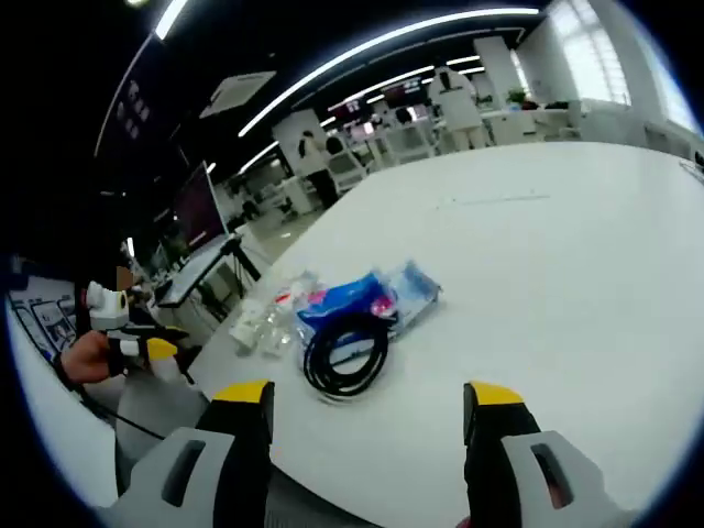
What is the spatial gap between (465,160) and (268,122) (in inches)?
187.76

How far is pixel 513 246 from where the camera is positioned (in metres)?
0.313

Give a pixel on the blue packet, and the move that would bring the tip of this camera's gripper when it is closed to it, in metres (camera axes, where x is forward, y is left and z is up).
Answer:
(363,303), offset (0.190, 0.010, 0.016)

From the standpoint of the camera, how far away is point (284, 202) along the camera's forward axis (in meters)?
4.191

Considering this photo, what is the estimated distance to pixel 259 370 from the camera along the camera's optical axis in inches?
13.07

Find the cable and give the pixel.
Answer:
[347,352]

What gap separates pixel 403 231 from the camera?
1.648ft

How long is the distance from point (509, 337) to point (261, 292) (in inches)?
21.81

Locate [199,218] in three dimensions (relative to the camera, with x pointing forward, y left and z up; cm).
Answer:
(59.1, 51.6, 17.8)

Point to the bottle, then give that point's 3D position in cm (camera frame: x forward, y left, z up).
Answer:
(264,321), at (37.2, 17.0, -8.2)

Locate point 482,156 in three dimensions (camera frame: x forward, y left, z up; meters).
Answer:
(0.759, -0.479, 0.473)

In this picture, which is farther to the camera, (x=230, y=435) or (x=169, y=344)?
(x=169, y=344)

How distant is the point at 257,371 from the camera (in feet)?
1.082

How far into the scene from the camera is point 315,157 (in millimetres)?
2895

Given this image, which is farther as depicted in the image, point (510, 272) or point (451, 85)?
point (451, 85)

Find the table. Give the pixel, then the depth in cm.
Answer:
(550, 242), 27.9 cm

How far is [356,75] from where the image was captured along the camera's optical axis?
10.877 ft

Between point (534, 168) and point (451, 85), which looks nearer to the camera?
point (534, 168)

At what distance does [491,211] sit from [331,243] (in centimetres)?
40.2

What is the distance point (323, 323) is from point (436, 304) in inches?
6.11

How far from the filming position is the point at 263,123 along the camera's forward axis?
12.669 ft
